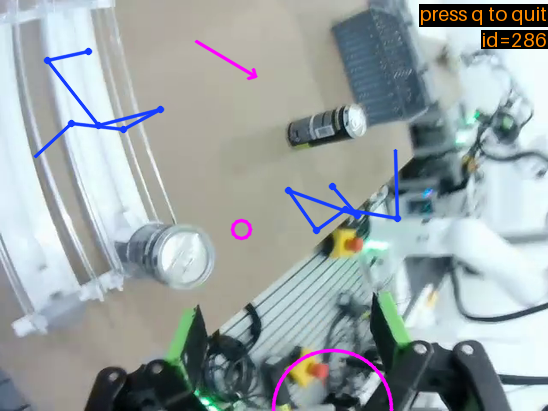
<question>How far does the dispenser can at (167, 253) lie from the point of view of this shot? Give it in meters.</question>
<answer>0.243 meters</answer>
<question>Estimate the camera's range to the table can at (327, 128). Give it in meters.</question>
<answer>0.496 meters</answer>
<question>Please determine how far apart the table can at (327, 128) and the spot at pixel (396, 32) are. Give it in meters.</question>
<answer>0.555 meters</answer>
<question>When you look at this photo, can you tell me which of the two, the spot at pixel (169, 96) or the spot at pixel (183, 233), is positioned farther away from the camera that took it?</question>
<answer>The spot at pixel (169, 96)</answer>
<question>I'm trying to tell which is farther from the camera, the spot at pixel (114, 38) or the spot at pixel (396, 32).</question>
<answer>The spot at pixel (396, 32)</answer>
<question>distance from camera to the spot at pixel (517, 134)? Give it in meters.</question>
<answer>0.663 meters</answer>
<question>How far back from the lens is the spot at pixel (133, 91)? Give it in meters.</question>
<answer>0.353 meters</answer>
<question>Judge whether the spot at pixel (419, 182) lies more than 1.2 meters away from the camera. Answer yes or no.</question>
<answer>Yes</answer>
